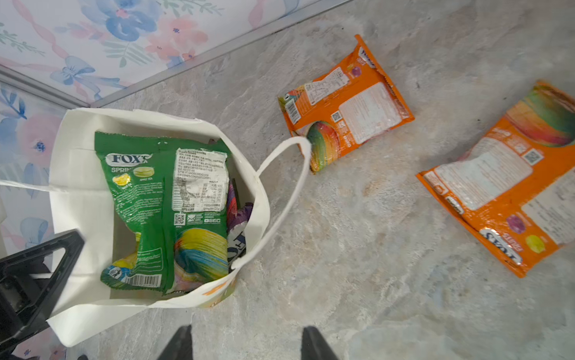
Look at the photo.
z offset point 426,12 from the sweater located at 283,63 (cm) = no sweater visible
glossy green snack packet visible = yes
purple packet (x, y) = 241,217
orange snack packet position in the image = 539,177
